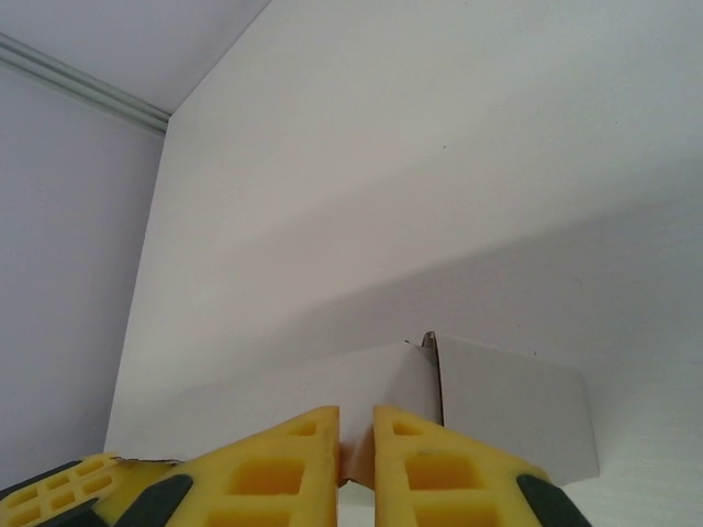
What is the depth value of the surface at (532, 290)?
19.1 centimetres
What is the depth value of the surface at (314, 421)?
8.3 centimetres
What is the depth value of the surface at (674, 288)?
15.2 centimetres
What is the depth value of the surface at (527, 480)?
6.3 centimetres
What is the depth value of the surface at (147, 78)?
73.5 centimetres
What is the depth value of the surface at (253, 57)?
52.1 centimetres
